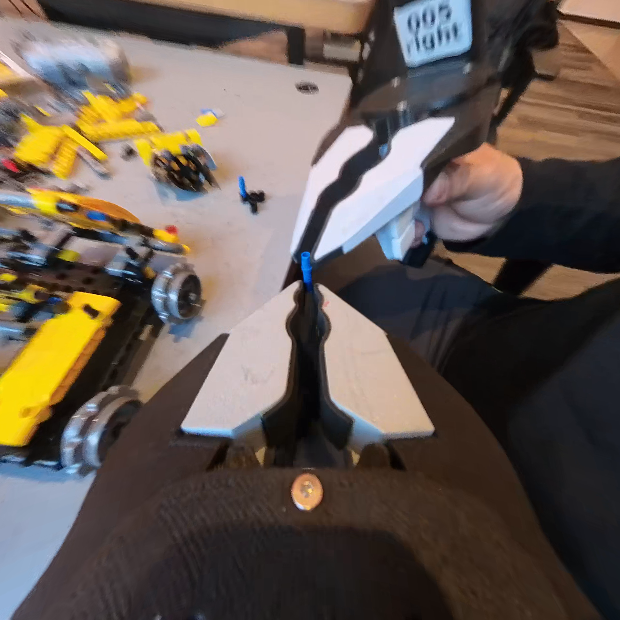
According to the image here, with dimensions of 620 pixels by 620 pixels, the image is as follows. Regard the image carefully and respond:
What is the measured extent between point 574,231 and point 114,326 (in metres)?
0.34

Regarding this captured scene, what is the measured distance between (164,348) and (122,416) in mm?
51

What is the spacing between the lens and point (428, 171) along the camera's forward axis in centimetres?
12.0

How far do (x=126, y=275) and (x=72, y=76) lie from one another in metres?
0.38

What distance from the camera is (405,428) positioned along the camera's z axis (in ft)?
0.21

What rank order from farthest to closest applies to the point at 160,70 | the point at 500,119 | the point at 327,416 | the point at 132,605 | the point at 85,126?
the point at 500,119
the point at 160,70
the point at 85,126
the point at 327,416
the point at 132,605

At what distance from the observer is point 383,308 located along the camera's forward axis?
30.4 cm

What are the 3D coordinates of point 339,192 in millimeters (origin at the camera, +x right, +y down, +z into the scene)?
(16, -65, 143)

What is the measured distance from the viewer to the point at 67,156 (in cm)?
25.4

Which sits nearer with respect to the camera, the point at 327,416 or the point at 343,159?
the point at 327,416

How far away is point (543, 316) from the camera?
20.5cm

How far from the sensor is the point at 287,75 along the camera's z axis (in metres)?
0.41

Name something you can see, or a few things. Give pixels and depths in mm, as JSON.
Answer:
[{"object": "grey table", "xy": [241, 110], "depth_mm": 342}, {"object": "slim blue plastic pin", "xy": [306, 270], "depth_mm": 123}, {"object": "glossy yellow-and-black brick vehicle", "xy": [63, 322], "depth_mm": 132}]

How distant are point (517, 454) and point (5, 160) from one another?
484 millimetres

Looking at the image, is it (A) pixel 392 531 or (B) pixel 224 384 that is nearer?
(A) pixel 392 531

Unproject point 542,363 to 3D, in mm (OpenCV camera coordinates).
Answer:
(154, 35, 172)

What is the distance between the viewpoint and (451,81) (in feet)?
0.48

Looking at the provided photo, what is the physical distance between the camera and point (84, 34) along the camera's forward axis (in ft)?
1.46
